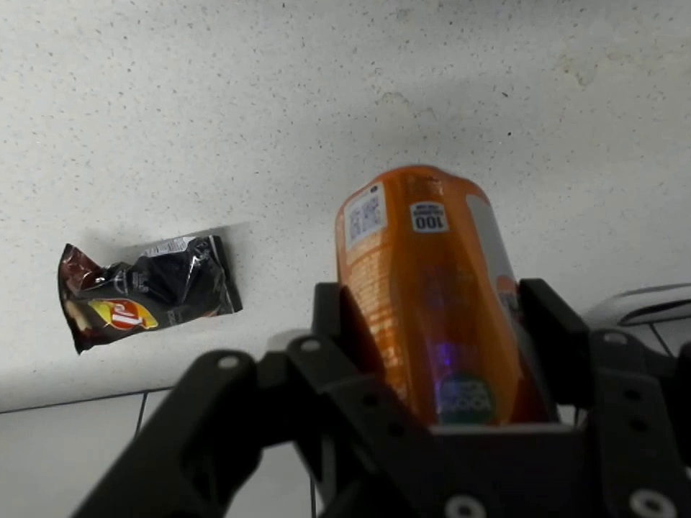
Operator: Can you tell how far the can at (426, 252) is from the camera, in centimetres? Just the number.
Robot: 14.0
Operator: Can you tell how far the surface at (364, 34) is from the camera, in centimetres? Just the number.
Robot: 36.1
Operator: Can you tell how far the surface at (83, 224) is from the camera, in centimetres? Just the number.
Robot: 46.0
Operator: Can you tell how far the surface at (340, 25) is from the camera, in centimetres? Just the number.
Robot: 35.6
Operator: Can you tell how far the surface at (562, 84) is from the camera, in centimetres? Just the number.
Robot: 39.5
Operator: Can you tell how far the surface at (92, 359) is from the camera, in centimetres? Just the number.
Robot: 59.0
